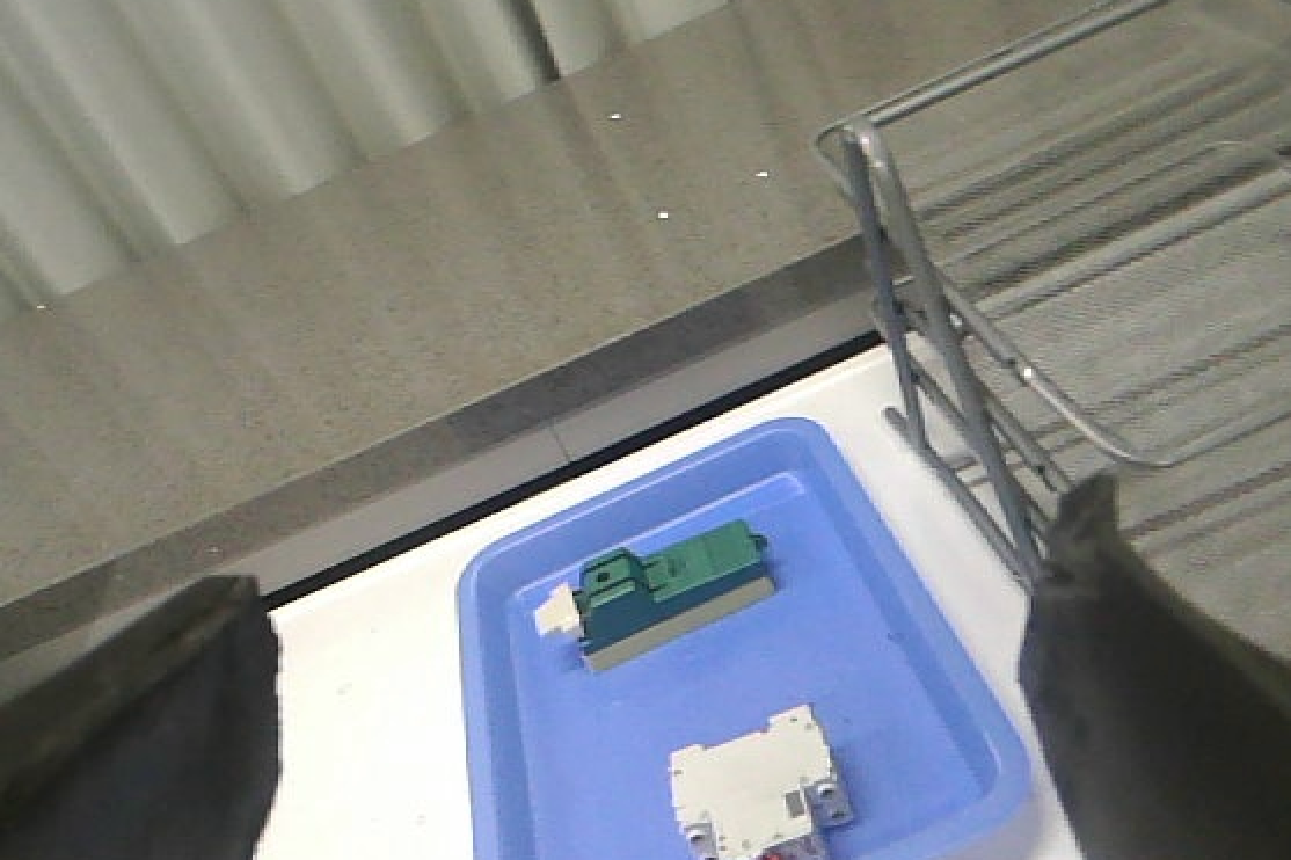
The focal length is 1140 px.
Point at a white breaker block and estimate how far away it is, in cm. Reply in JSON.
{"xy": [761, 791], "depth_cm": 50.3}
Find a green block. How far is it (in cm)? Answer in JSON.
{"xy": [673, 589], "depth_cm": 63.0}
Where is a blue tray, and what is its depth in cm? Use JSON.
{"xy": [515, 800], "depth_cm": 57.7}
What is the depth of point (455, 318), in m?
0.861
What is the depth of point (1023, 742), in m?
0.518
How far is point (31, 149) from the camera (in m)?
1.147
